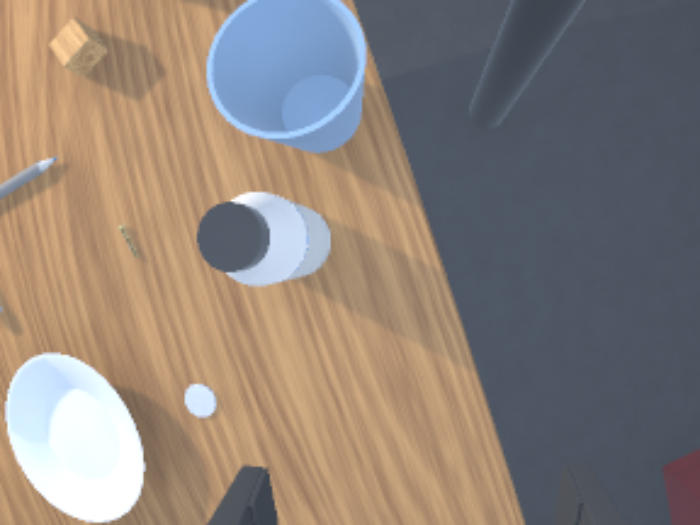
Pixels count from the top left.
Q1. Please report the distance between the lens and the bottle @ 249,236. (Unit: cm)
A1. 21.7

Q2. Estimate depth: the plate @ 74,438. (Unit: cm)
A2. 37.2

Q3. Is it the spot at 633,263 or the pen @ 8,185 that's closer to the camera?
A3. pen @ 8,185

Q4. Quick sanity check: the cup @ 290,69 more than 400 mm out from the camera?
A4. Nope.

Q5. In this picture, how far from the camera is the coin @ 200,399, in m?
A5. 0.358

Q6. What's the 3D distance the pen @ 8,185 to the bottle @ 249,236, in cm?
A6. 29.1

